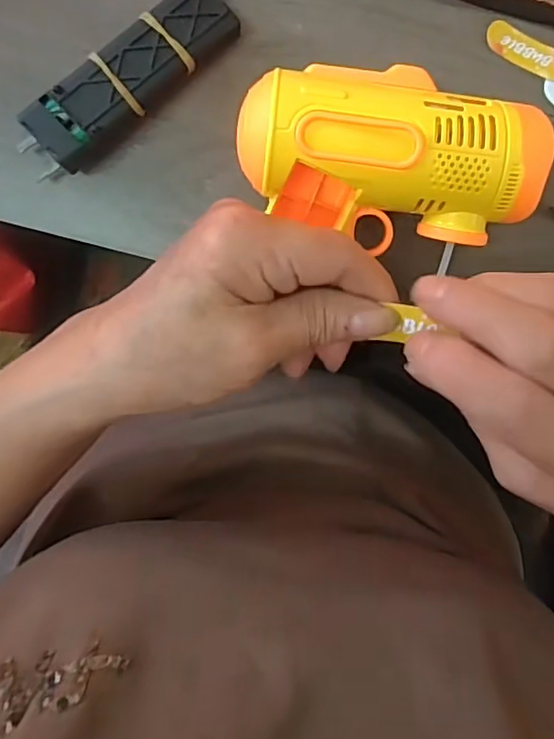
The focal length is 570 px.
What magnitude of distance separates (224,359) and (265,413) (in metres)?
0.17

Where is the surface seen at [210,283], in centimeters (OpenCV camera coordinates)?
(-2.0, -2.9, 18.1)

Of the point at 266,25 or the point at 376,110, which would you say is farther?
the point at 266,25

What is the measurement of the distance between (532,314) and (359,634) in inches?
4.98

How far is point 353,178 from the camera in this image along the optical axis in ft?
0.78

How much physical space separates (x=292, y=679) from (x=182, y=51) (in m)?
0.26

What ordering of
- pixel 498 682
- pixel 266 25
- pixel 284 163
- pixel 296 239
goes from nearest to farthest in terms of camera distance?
pixel 296 239, pixel 498 682, pixel 284 163, pixel 266 25

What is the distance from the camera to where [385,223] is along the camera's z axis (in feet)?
0.88

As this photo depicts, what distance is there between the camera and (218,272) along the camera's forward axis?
0.18 meters

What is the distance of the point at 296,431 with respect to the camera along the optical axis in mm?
342

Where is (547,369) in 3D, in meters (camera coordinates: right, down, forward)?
(0.078, -0.001, 0.159)

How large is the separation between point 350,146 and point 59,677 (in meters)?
0.21

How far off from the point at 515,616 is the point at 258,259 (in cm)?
17.2

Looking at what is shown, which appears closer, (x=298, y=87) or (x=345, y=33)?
(x=298, y=87)

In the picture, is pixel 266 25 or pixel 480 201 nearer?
pixel 480 201

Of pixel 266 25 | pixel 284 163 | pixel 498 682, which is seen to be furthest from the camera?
pixel 266 25

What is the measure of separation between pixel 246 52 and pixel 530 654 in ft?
0.95

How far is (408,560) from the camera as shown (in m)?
0.25

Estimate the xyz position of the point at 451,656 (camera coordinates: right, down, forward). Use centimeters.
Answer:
(6.2, 9.4, 21.5)

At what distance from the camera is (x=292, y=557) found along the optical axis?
236 millimetres

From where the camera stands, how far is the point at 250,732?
0.633 feet

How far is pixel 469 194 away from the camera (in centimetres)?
24.1

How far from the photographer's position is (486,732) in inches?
7.80
